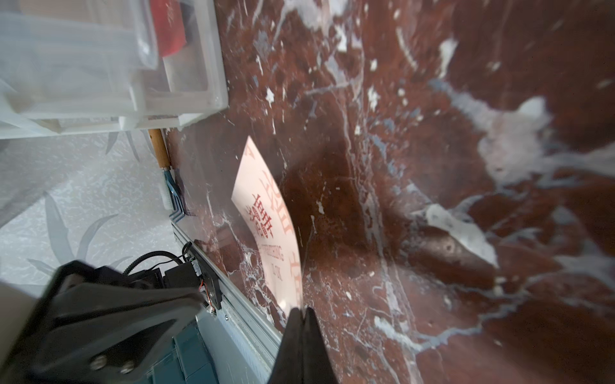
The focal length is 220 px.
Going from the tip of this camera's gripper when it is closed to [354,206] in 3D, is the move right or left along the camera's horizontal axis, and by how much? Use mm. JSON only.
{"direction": "right", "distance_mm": 29}

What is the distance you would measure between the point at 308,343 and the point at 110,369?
0.157 m

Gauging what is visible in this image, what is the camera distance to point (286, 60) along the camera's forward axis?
0.133 m

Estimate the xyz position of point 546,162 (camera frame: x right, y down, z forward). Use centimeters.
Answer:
(7.1, -0.8, 6.2)

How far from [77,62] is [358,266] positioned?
0.738 ft

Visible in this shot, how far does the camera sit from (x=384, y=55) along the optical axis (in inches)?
3.51

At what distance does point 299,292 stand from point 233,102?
16.8 centimetres

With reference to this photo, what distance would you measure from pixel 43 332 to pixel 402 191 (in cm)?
21.5

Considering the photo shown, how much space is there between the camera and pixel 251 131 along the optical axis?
18.5cm

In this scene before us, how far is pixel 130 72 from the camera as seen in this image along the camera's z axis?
0.162m

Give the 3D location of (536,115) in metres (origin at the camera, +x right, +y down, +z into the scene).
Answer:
(0.067, -0.021, 0.062)

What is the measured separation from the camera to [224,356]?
19.95 inches

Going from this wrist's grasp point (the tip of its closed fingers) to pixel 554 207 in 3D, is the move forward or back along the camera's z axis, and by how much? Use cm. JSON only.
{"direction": "back", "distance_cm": 3.2}

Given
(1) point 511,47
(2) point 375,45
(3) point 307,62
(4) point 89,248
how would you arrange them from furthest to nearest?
(4) point 89,248 > (3) point 307,62 > (2) point 375,45 > (1) point 511,47

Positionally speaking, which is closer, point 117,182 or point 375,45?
point 375,45

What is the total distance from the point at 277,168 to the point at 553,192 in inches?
5.50

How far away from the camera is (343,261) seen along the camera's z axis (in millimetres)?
135

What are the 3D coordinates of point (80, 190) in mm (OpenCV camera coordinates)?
(-576, -7, 565)

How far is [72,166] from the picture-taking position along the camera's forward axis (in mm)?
549

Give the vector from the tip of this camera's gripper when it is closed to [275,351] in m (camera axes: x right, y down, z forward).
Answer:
(-0.030, 0.125, 0.163)

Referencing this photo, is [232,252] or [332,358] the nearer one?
[332,358]

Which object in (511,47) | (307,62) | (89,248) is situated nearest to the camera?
(511,47)

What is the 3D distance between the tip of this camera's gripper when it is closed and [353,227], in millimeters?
52

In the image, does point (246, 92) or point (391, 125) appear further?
point (246, 92)

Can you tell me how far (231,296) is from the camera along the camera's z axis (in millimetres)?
355

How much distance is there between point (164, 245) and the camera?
2.302ft
